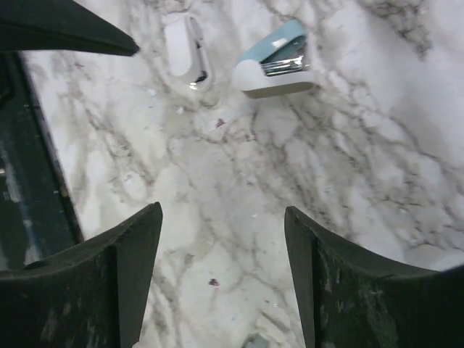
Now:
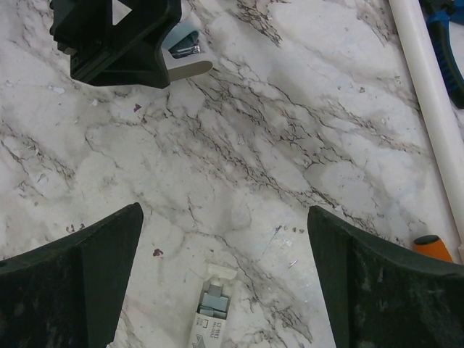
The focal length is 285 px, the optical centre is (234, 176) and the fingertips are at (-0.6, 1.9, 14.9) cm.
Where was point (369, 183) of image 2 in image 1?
out of view
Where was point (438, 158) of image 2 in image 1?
out of view
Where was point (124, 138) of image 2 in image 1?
[202, 155]
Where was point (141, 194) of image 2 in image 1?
[208, 220]
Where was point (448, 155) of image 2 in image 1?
out of view
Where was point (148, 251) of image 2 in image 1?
[205, 277]
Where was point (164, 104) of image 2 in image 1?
[249, 123]
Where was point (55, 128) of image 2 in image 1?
[143, 132]
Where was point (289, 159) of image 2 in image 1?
[390, 229]
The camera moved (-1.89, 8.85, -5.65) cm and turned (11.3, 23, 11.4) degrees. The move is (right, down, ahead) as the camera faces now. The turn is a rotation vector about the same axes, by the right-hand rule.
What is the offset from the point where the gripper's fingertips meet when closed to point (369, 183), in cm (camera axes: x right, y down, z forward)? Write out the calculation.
In image 1: out of view, so can't triangulate
Depth ≈ 29.5 cm
Right of the camera = (x - centre x) * depth / focal length = (369 - 234) * 29.5 / 285 = 14.0 cm
Down from the camera = (y - centre y) * depth / focal length = (183 - 176) * 29.5 / 285 = 0.7 cm
Offset = (right, down, depth) - fingertips = (14.0, 0.7, 29.5) - (-0.6, 1.9, 14.9) = (14.6, -1.2, 14.6) cm
Between the fingers? no
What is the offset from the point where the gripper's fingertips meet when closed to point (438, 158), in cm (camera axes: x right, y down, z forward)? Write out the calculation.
In image 1: out of view, so can't triangulate
Depth ≈ 28.8 cm
Right of the camera ≈ 21.0 cm
Down from the camera ≈ -1.8 cm
Offset = (right, down, depth) - fingertips = (21.0, -1.8, 28.8) - (-0.6, 1.9, 14.9) = (21.6, -3.7, 13.9) cm
Between the fingers? no
